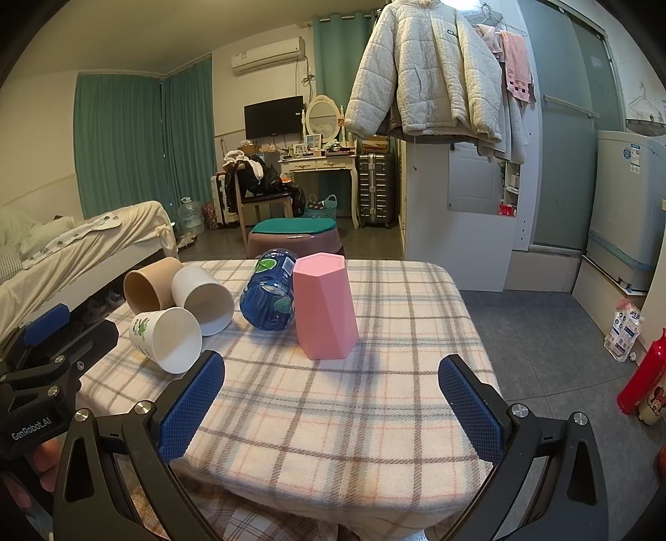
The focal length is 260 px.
Prompt: please estimate depth for pixel x=382, y=229
Response: 2.38 m from the camera.

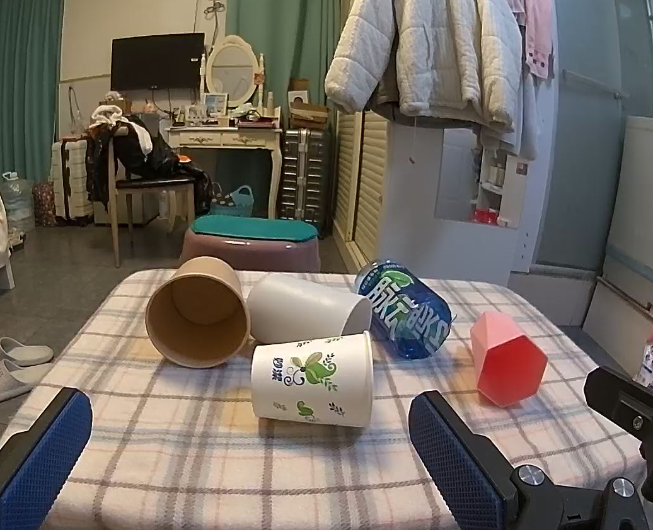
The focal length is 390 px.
Prompt: please estimate depth for pixel x=7, y=265
Response: 1.33 m from the camera.

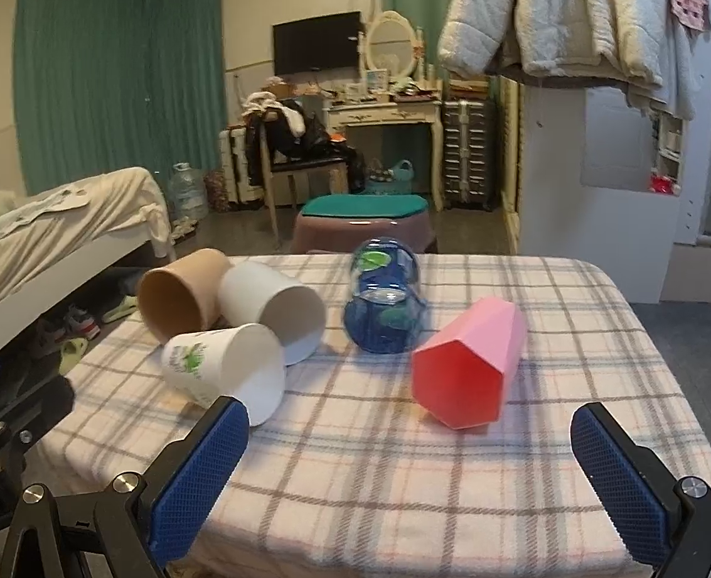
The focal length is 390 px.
Prompt: please estimate depth for pixel x=549, y=32
Response: 0.75 m from the camera.

